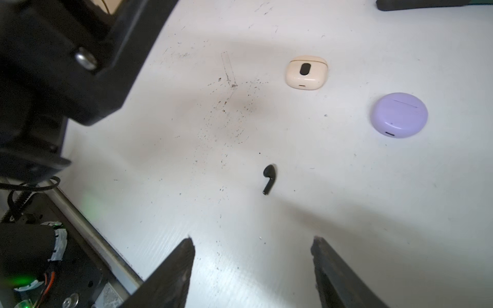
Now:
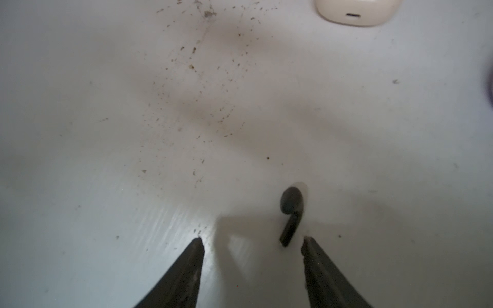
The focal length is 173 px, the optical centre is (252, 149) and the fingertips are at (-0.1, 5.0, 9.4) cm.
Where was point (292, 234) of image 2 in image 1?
[270, 188]
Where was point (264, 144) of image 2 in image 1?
[258, 146]
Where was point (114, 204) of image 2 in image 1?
[179, 177]
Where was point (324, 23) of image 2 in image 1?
[290, 88]
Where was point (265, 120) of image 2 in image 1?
[259, 135]
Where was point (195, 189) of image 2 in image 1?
[222, 169]
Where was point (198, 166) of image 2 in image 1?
[224, 158]
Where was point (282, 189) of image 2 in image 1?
[265, 166]
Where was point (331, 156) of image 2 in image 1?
[291, 151]
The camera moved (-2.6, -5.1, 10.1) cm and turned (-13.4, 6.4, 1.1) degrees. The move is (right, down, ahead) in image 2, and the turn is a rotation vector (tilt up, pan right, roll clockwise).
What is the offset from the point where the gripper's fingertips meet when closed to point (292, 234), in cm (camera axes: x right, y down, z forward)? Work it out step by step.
In image 1: (270, 188)
Lens distortion: small
Without the rotation = (270, 188) rotated by (13.4, -6.4, -1.1) degrees = (251, 147)
Shift in y = 147 - 234 = -87 px
Pixels from centre = 147 - 149 = -2 px
Depth = (focal length · move down - pixels from centre · move ahead) / shift = (173 · (-5.1) - (-2) · 10.1) / (-87) = (-882.3 - (-20.2)) / (-87) = -862.1 / (-87) = 9.9 cm
Right of the camera ≈ 2.3 cm
Down from the camera ≈ 4.6 cm
From the fingertips = (right, down, depth) - fingertips = (2.3, 4.6, 9.9) - (-0.1, 5.0, 9.4) = (2.4, -0.4, 0.5) cm
Between the fingers? maybe
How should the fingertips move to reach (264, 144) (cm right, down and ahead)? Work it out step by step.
In image 1: (258, 146)
Lens distortion: small
Without the rotation = (258, 146) rotated by (13.4, -6.4, -1.1) degrees = (238, 105)
Shift in y = 105 - 144 = -39 px
Pixels from centre = 105 - 149 = -44 px
Depth = (focal length · move down - pixels from centre · move ahead) / shift = (173 · (-5.1) - (-44) · 10.1) / (-39) = (-882.3 - (-444.4)) / (-39) = -437.9 / (-39) = 11.2 cm
Right of the camera = (x - centre x) · depth / focal length = (264 - 252) · 11.2 / 173 = 0.8 cm
Down from the camera = (y - centre y) · depth / focal length = (144 - 149) · 11.2 / 173 = -0.3 cm
From the fingertips = (right, down, depth) - fingertips = (0.8, -0.3, 11.2) - (-0.1, 5.0, 9.4) = (0.9, -5.3, 1.8) cm
Between the fingers? no
